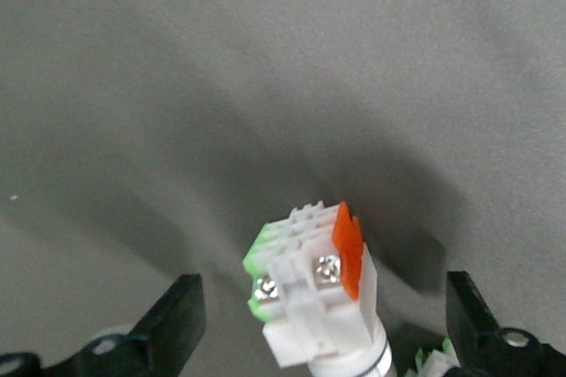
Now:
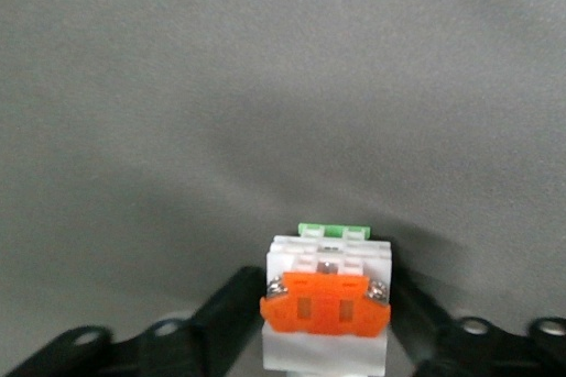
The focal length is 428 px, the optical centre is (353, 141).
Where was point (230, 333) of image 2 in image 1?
on the gripper
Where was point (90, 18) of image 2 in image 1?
[367, 121]
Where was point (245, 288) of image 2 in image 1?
on the gripper
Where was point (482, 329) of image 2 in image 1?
on the gripper
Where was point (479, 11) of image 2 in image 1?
out of view
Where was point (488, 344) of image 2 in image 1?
on the gripper
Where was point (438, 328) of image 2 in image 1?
on the gripper
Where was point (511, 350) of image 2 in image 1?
on the gripper
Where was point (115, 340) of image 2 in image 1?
on the gripper
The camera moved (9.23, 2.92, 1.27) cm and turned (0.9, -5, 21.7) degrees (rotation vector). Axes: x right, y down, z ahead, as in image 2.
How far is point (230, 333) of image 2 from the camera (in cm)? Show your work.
Match in image 1: it moves with the camera, so can't triangulate
Estimated depth ≈ 12.8 cm
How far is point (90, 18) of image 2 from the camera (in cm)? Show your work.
Match in image 1: (367, 121)
Lens distortion: small
Without the rotation = (367, 121) rotated by (-0.9, 5, -21.7) degrees = (396, 117)
Parallax in x = 396 − 90 = 306 px
Pixels from centre = 396 − 353 = 43 px
Depth = (focal length × move right − pixels from centre × move ahead) / parallax = (428 × 9.23 − 43 × 1.27) / 306 = (3950.44 − 54.61) / 306 = 3895.83 / 306 = 12.7 cm
